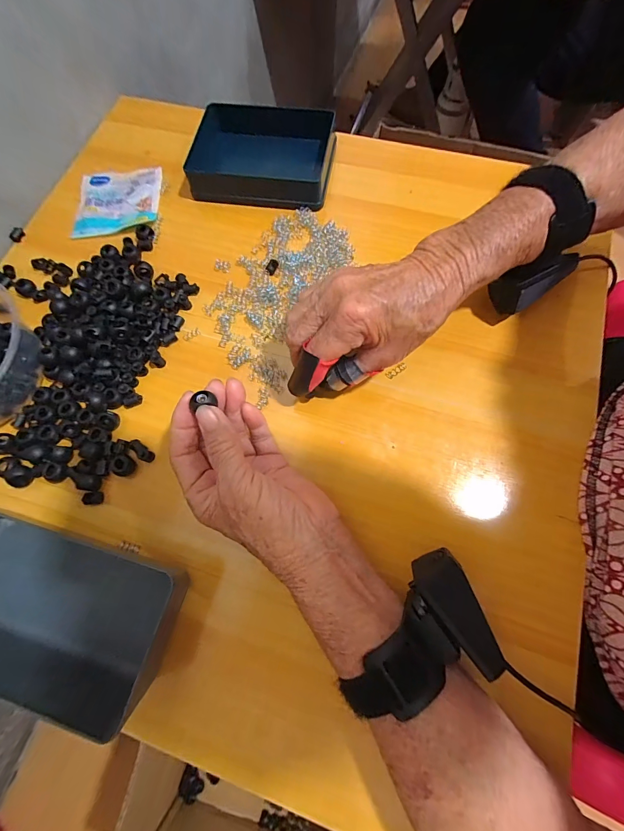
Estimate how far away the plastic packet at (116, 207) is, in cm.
38.0
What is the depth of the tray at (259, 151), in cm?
36.9
